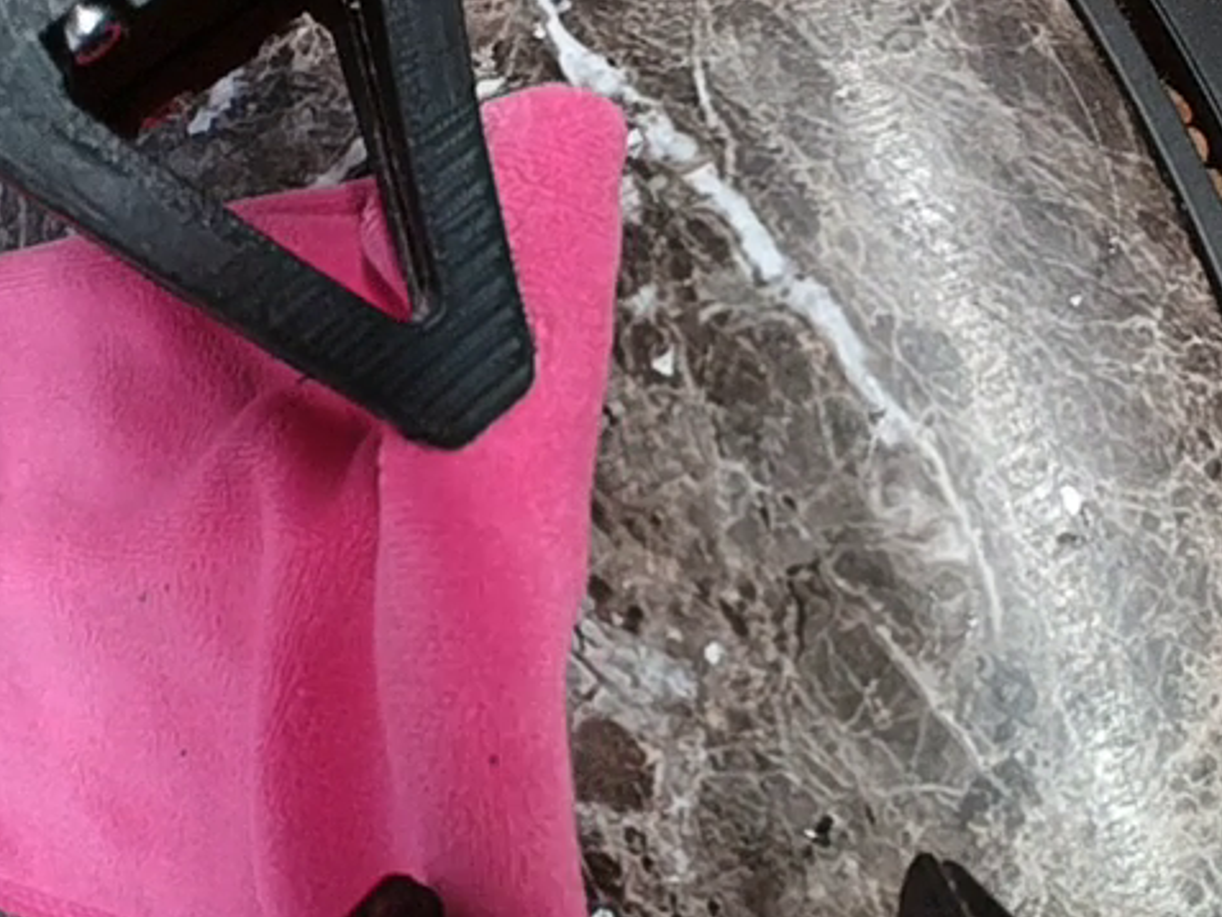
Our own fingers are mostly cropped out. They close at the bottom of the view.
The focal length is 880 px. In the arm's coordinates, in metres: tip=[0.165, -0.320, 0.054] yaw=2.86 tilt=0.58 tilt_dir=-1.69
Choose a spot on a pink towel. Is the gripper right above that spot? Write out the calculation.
Pink towel: at (208, 651)
Going straight down, the gripper lands at: (698, 820)
Gap right in the image ≈ -0.078 m
Gap up in the image ≈ 0.027 m
Image right, in the arm's axes = (cos(yaw), sin(yaw)) = (cos(2.86), sin(2.86)) = (-0.961, 0.278)
Image up, in the arm's axes = (-sin(yaw), cos(yaw)) = (-0.278, -0.961)
Move = gap right * image right + gap up * image up = -0.078 * (-0.961, 0.278) + 0.027 * (-0.278, -0.961) = (0.067, -0.048) m
New position = tip + move = (0.165, -0.320) + (0.067, -0.048) = (0.232, -0.368) m
Distance to move = sqrt(0.067^2 + (-0.048)^2) = 0.082 m
Lined up (within 0.02 m)? 0.082 >= 0.02, so no
